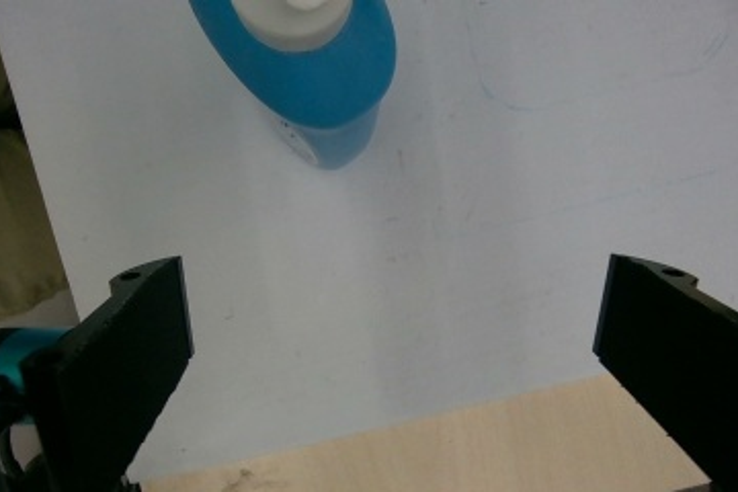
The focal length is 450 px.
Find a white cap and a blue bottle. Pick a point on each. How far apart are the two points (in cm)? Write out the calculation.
White cap: at (294, 25), depth ≈ 11.2 cm
Blue bottle: at (306, 50), depth ≈ 12.2 cm
Gap across the image ≈ 0.3 cm
Depth gap = 12.2 − 11.2 = 1.0 cm
Total distance = √(gap across the image² + depth gap²) = √(0.3² + 1.0²) = 1.0 cm
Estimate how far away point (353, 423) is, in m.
0.314
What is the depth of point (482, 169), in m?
0.302
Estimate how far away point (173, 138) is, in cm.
29.3
